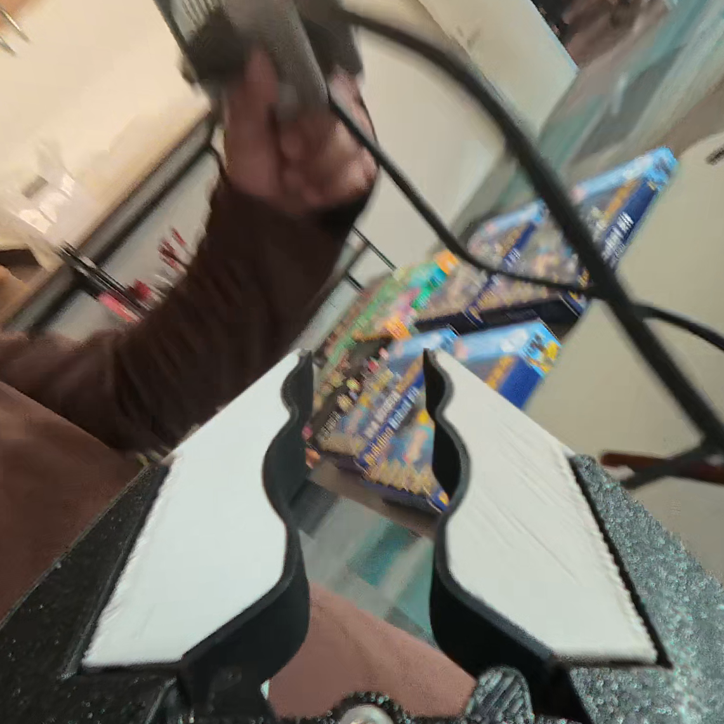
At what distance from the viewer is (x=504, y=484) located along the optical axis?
0.087 metres

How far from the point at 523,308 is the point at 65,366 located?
0.673 meters

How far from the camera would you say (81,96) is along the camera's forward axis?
3.218 m

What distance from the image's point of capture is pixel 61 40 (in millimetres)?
3208

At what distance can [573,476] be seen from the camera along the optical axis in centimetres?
8.9

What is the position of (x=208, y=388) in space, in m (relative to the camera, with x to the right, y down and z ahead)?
(-0.123, 0.027, 0.419)

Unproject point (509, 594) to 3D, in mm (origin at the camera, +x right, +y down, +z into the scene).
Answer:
(21, 33, 67)

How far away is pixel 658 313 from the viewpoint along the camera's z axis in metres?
0.545

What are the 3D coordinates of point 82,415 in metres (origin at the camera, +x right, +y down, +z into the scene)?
(-0.222, 0.049, 0.413)

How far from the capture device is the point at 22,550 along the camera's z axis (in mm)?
280

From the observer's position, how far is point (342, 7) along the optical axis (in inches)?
9.32

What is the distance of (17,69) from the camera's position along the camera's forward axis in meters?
3.102

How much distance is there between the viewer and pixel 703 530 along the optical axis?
1.308 ft
